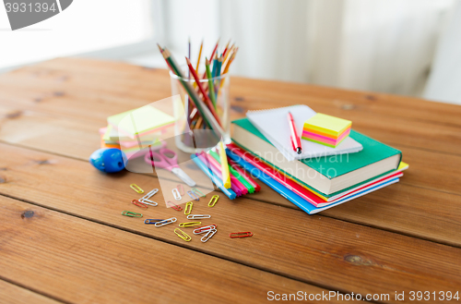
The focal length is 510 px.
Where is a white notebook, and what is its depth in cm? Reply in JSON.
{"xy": [283, 132], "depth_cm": 64.0}
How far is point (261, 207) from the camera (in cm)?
59.3
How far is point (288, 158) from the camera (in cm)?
60.4
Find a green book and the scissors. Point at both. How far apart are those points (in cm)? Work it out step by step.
Green book: pixel (323, 165), depth ≈ 58.3 cm
Scissors: pixel (168, 164), depth ≈ 66.7 cm
Difference across the image ≈ 18.8 cm
Depth difference = 66.7 - 58.3 = 8.4 cm
Total distance = √(difference across the image² + depth difference²) = √(18.8² + 8.4²) = 20.6 cm
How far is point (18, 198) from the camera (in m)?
0.61
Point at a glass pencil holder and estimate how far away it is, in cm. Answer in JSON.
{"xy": [193, 117], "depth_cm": 65.8}
